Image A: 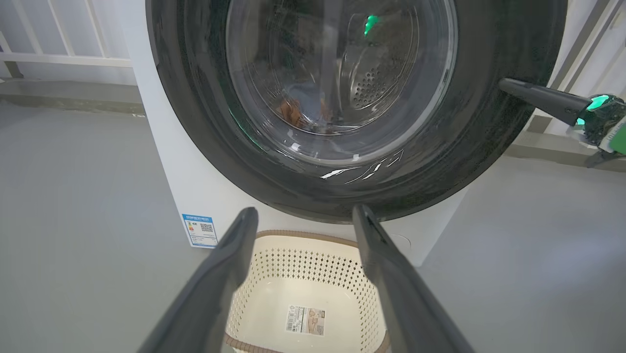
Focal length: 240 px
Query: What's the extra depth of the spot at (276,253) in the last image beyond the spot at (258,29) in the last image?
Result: Around 187 millimeters, I think.
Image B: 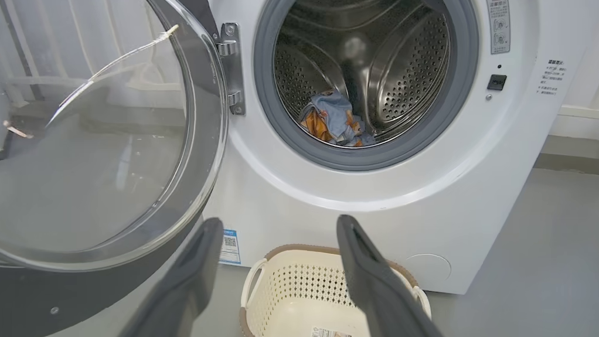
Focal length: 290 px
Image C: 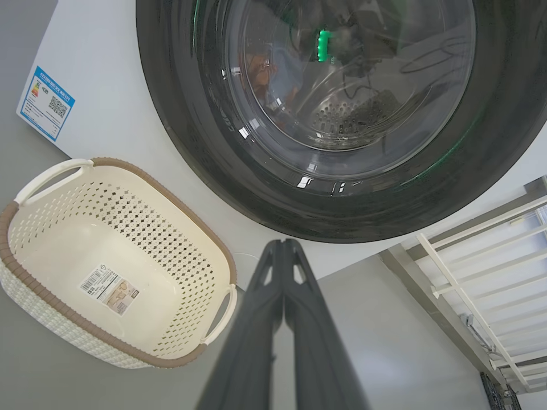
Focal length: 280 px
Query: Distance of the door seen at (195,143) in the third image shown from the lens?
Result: The depth is 374 millimeters.
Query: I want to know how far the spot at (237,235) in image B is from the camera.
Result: It's roughly 605 millimeters from the lens.
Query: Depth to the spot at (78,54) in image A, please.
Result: Roughly 1052 millimeters from the viewpoint.
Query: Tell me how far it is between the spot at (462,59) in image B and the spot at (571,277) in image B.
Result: I'd say 654 millimeters.
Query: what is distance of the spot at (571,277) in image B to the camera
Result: About 674 millimeters.
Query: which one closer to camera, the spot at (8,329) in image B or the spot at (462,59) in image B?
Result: That would be the spot at (8,329) in image B.
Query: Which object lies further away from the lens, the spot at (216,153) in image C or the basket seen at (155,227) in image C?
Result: I think the basket seen at (155,227) in image C.
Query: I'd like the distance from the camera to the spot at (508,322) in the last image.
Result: Its depth is about 1460 millimeters.
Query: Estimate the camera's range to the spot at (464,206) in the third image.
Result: Close to 340 millimeters.
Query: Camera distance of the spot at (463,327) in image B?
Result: The depth is 554 millimeters.
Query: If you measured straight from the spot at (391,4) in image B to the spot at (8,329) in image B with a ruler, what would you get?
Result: Approximately 771 millimeters.
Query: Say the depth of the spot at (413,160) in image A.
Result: Estimated at 360 millimeters.
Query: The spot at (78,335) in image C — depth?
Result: The camera is 326 millimeters from the spot at (78,335) in image C.
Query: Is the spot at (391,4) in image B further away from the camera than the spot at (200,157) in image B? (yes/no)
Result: yes
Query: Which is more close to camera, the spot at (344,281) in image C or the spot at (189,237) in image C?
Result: The closer one is the spot at (189,237) in image C.
